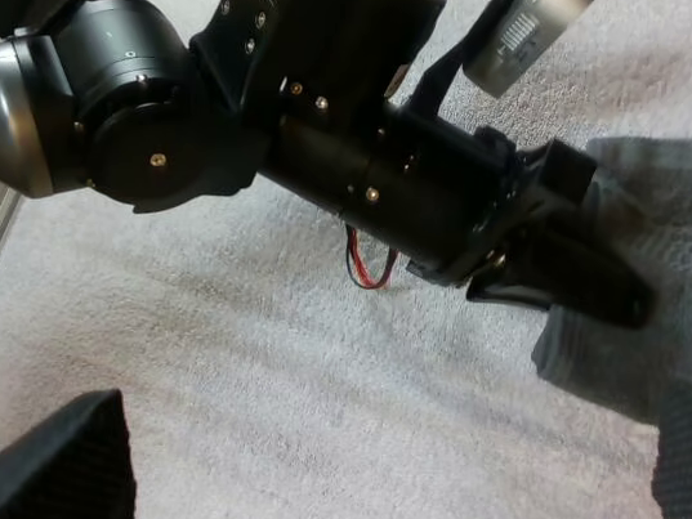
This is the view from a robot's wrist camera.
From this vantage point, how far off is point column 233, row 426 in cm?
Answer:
49.8 cm
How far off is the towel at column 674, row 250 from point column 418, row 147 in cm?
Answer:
15.8 cm
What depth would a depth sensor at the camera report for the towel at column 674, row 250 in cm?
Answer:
39.4 cm
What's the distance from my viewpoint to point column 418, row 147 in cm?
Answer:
32.3 cm
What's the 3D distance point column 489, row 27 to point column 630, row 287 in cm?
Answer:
14.3 cm
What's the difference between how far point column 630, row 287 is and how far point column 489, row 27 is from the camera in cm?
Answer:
5.0 cm
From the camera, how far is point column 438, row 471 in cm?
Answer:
42.1 cm
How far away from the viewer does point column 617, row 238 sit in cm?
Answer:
41.0 cm
